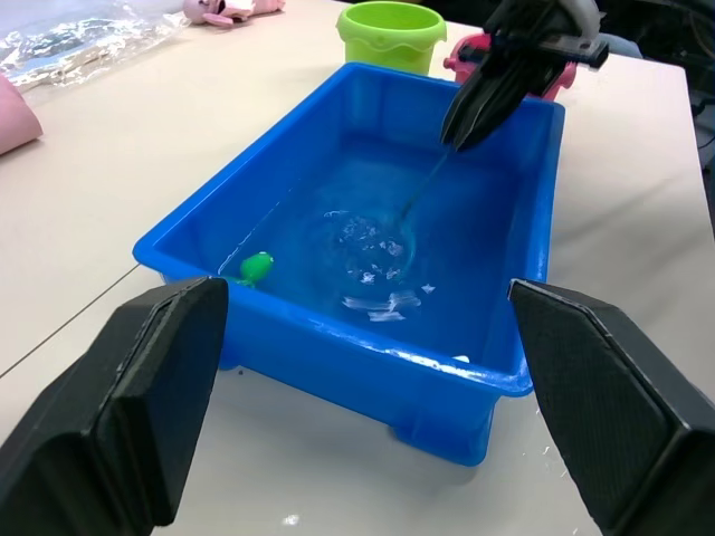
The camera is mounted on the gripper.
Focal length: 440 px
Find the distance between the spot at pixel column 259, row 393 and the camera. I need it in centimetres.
roughly 23.5cm
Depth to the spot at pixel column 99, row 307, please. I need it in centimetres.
roughly 27.3cm
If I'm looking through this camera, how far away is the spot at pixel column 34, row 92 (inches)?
roughly 20.1in
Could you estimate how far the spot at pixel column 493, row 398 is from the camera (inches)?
roughly 6.8in
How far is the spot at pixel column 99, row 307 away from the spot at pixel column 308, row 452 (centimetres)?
roughly 16.3cm
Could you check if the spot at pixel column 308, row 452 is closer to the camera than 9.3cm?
no
